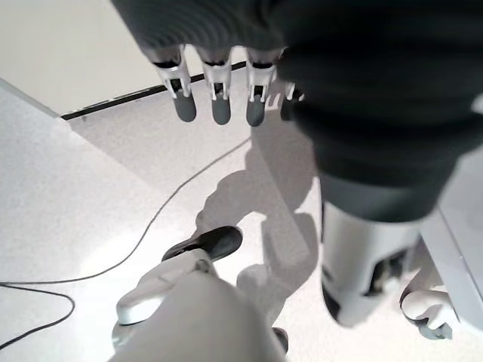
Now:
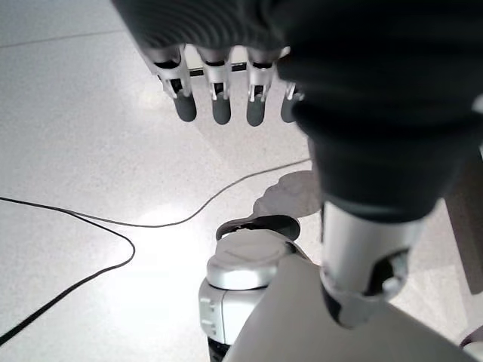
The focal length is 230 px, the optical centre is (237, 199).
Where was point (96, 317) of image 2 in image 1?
out of view
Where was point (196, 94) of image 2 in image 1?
[108, 128]
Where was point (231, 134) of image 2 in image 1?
[155, 160]
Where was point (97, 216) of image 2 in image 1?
[30, 280]
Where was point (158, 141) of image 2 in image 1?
[77, 185]
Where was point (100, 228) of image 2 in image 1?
[34, 292]
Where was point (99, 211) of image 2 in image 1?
[30, 273]
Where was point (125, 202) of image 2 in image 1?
[56, 257]
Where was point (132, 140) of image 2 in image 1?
[48, 190]
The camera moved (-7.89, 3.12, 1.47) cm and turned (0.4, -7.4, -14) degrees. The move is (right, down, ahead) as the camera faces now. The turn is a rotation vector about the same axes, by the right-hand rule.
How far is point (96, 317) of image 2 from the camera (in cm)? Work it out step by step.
Match in image 1: out of view, so can't triangulate
Depth by eye ~ 48.3 cm
